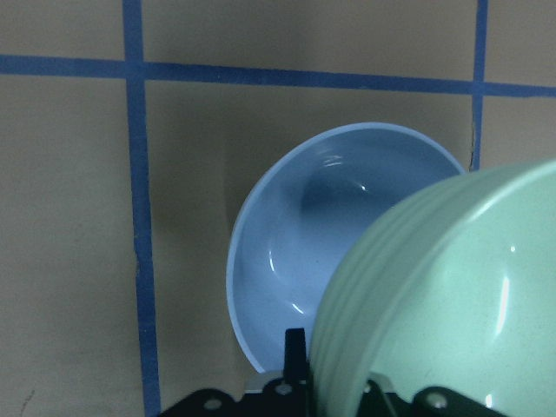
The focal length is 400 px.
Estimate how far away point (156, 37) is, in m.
0.228
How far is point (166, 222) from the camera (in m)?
0.242
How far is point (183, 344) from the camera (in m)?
0.256
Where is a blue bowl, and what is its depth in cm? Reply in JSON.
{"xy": [321, 243], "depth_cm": 26.6}
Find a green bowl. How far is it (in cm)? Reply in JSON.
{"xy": [452, 303], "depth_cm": 17.3}
